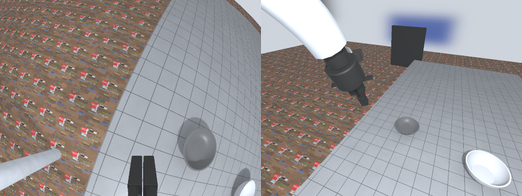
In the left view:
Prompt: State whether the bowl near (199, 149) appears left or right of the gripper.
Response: right

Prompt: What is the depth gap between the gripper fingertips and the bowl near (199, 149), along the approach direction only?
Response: 120 millimetres

